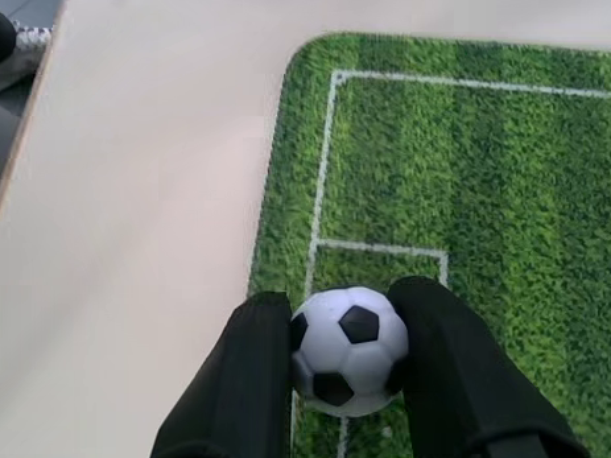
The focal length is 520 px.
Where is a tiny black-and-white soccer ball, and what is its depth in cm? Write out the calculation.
Pixel: (350, 351)
Opposite edges: (350, 288), (350, 416)
Size in pixels = 416 - 288 = 128 px
Real size ≈ 2.2 cm
Distance = focal length * real size / size in pixels = 520 * 2.2 / 128 = 8.9 cm
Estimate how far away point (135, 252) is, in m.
0.132
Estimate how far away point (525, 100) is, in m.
0.142
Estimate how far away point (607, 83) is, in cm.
14.2
